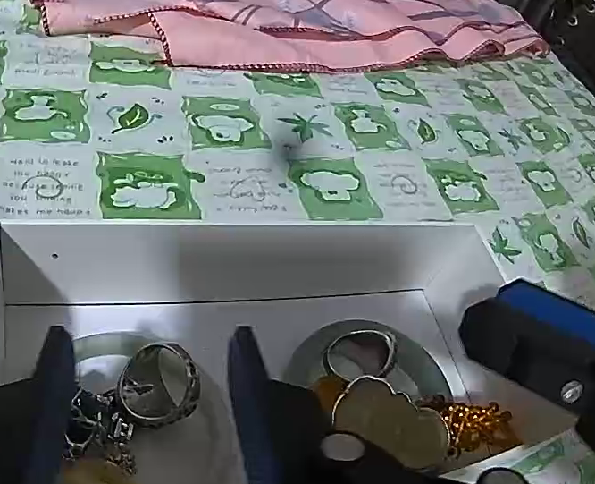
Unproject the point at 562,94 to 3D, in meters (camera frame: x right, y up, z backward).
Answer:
(0.285, 0.142, -0.514)

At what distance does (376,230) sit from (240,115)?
124 millimetres

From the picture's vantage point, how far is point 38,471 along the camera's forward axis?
7.3cm

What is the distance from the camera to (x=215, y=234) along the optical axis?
174mm

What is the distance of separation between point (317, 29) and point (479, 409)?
0.266m

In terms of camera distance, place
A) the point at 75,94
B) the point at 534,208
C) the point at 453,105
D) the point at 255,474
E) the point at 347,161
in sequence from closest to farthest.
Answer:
1. the point at 255,474
2. the point at 75,94
3. the point at 347,161
4. the point at 534,208
5. the point at 453,105

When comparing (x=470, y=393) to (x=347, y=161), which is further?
(x=347, y=161)

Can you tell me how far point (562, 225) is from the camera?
34.2 cm

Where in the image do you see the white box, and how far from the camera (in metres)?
(221,258), 0.184 metres

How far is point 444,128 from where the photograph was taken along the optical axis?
0.363m

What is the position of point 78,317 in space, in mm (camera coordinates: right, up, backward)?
(-75, -27, -178)

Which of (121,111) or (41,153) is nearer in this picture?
(41,153)

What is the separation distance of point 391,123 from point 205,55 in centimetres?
12.4

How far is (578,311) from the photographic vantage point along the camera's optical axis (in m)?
0.156

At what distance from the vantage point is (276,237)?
0.185m

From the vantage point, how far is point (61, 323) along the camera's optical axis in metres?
0.174

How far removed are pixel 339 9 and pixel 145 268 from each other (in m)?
0.300

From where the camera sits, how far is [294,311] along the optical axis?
21.5 centimetres
